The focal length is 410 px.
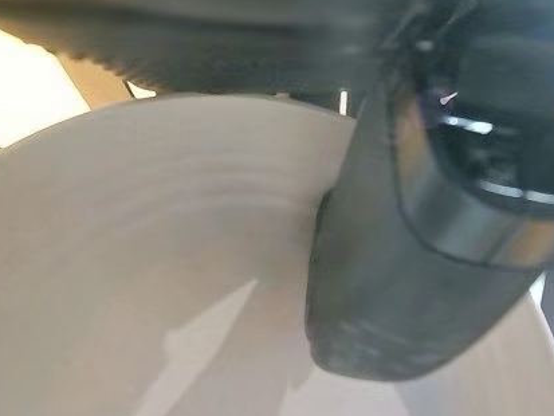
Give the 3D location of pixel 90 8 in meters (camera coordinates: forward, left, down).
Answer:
(0.149, 0.065, -0.070)

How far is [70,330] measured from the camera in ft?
0.292

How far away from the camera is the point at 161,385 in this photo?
9.5 cm

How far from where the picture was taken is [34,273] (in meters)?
0.084

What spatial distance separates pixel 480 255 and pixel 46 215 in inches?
3.04

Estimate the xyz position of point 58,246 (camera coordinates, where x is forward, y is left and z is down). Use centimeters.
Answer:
(8.4, 4.3, 0.8)

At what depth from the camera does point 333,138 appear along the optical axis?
0.078 metres

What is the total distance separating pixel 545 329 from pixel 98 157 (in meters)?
0.103

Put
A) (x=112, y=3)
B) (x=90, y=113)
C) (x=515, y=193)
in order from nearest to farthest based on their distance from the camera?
(x=515, y=193) < (x=90, y=113) < (x=112, y=3)

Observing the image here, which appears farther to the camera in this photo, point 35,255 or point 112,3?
point 112,3

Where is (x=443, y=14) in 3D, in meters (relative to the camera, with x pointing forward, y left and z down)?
(0.085, -0.036, -0.041)

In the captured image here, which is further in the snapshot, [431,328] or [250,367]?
[250,367]

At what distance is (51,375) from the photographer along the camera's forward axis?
88 mm

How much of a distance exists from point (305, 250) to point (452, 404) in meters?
0.055

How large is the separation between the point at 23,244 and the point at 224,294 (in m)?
0.041

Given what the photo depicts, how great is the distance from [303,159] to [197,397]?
6.1cm

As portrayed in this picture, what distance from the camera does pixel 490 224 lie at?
5.2 cm

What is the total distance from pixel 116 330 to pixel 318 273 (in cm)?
4.7

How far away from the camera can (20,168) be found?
0.077m

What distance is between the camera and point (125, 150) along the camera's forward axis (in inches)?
3.12

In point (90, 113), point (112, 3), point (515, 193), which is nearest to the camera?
point (515, 193)

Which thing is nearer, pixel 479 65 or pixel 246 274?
pixel 479 65

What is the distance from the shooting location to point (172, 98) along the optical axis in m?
0.075
